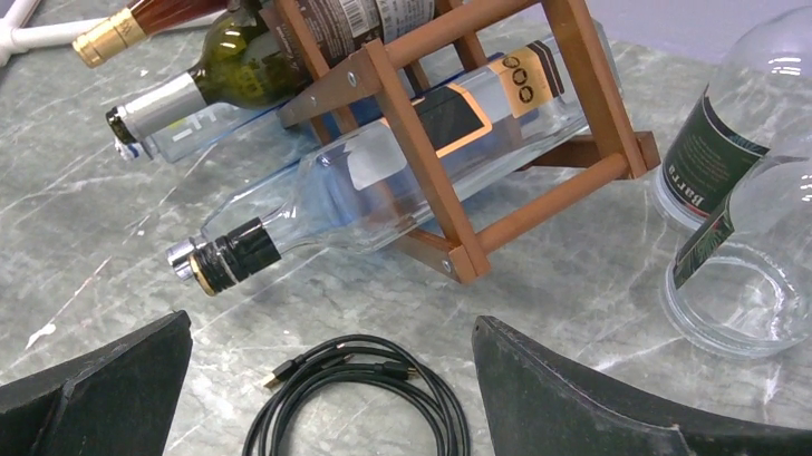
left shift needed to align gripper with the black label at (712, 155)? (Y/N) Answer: N.
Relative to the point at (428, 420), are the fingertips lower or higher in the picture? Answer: Higher.
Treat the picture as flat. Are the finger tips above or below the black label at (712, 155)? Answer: Below.
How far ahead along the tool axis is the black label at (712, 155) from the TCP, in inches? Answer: 7.5 inches.
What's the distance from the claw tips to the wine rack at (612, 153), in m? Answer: 0.204 meters.
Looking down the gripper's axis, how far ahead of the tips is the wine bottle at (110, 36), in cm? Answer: 36.2 centimeters.
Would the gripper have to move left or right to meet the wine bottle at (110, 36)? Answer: Left.
